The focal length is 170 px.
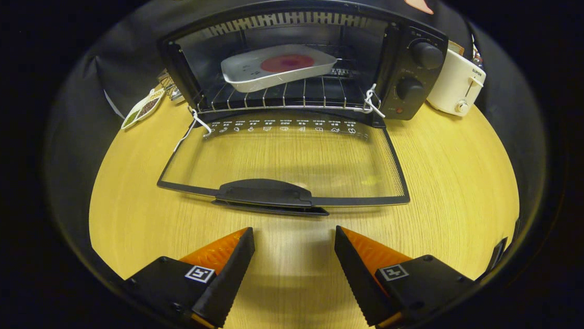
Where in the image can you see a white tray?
[276,67]

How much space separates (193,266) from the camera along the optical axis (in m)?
0.067

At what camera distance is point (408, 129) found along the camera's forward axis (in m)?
0.225

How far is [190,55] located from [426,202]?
37.5 cm

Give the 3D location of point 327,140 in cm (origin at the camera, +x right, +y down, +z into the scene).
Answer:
(4.6, -3.6, 21.9)

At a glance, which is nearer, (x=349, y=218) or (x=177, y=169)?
(x=349, y=218)

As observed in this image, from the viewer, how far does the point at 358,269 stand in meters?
0.080

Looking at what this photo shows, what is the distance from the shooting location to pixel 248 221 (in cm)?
16.6

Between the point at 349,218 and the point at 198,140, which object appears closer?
the point at 349,218

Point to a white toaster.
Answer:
[459,81]

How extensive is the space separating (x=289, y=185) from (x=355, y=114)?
0.468 feet

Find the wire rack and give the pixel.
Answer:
(282, 97)

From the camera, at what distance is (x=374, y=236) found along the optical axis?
0.144 metres

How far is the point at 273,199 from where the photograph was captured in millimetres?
143

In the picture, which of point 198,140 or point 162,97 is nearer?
point 198,140

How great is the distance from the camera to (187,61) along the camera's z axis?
152mm

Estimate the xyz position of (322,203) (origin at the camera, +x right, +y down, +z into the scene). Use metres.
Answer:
(0.025, 0.037, 0.137)

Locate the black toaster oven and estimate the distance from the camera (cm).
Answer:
(412, 71), 12.7 cm

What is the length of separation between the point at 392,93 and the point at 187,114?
1.166 ft

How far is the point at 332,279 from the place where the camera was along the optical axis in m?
0.122

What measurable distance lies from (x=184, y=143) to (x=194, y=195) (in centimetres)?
10.9
